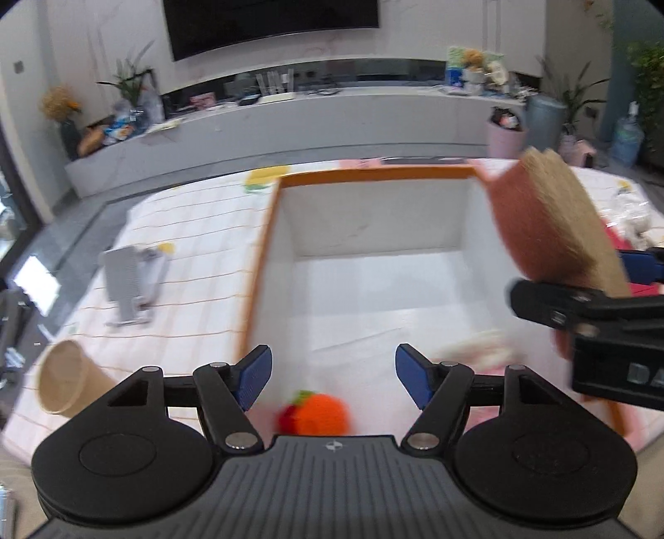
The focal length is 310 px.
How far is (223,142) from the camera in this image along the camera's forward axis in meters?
1.57

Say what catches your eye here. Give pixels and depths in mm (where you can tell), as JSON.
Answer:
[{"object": "box", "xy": [269, 258]}, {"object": "table", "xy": [187, 257], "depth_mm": 393}]

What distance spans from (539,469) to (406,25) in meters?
1.98

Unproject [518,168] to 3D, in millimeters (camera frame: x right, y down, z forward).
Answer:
(69, -40, 95)

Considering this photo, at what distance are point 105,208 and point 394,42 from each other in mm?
1998

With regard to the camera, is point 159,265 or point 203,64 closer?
point 159,265

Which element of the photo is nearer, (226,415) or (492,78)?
(226,415)

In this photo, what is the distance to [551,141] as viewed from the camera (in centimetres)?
131.3

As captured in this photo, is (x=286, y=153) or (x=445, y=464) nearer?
(x=445, y=464)

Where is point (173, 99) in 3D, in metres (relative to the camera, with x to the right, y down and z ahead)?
(-1.034, -1.144, 1.565)

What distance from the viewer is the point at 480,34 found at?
128.9cm

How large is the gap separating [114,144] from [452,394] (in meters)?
2.17

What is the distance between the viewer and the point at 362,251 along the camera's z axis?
1.176 ft

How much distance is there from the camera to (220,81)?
5.006 ft

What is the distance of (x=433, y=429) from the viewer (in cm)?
6.3

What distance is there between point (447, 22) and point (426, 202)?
1796 mm

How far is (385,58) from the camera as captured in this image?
1467mm

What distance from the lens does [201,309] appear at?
32.6 cm
